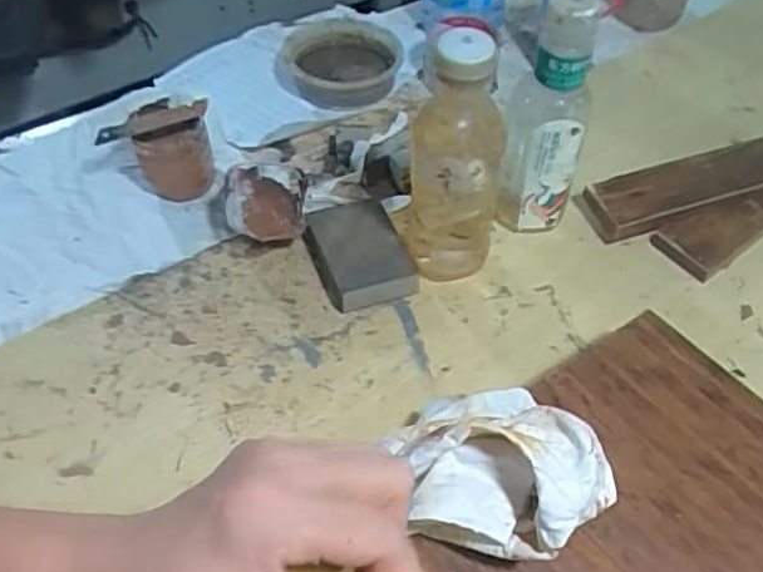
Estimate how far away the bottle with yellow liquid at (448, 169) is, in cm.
54.2
